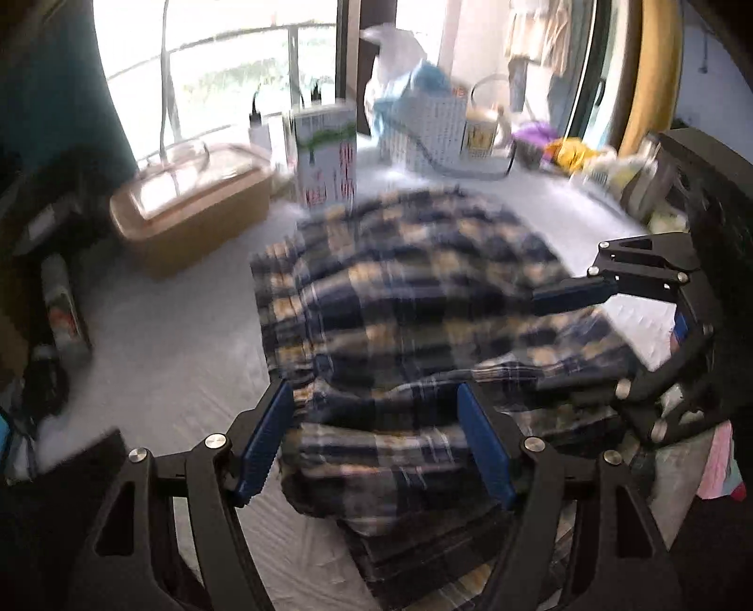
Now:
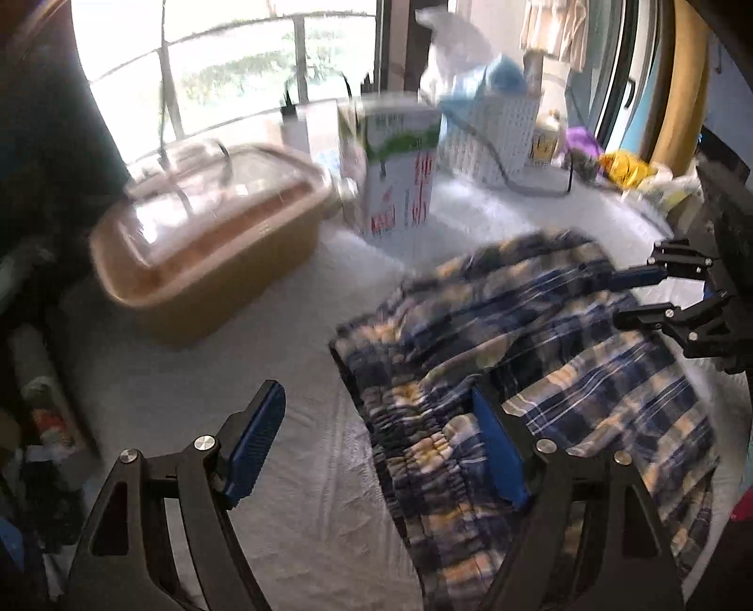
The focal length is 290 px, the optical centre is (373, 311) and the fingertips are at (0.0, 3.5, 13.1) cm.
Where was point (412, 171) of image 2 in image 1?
[336, 157]
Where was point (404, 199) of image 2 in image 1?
[333, 178]
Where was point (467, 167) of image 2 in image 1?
[402, 155]
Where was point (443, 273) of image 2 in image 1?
[329, 216]
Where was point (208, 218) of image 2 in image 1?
[188, 191]
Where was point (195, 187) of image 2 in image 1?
[182, 173]
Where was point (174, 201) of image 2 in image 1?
[167, 180]
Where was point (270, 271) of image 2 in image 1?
[228, 229]
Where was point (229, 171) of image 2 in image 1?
[207, 162]
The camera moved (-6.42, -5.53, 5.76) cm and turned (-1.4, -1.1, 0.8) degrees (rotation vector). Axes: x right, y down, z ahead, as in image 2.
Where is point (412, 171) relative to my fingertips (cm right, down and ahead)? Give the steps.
In image 1: (336, 157)
Lens distortion: too large to triangulate
Estimated depth ≈ 20.1 cm
Right of the camera ≈ 2.9 cm
Down from the camera ≈ -10.7 cm
From the fingertips = (right, down, depth) − fingertips = (2.9, -10.7, 20.1) − (0.0, 3.5, 13.1) = (2.9, -14.2, 7.0) cm
Between the fingers? no
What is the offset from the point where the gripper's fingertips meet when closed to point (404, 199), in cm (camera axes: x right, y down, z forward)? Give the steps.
In image 1: (333, 178)
Lens distortion: too large to triangulate
Estimated depth ≈ 21.7 cm
Right of the camera ≈ 2.5 cm
Down from the camera ≈ -8.9 cm
From the fingertips = (right, down, depth) − fingertips = (2.5, -8.9, 21.7) − (0.0, 3.5, 13.1) = (2.5, -12.4, 8.6) cm
Between the fingers? no
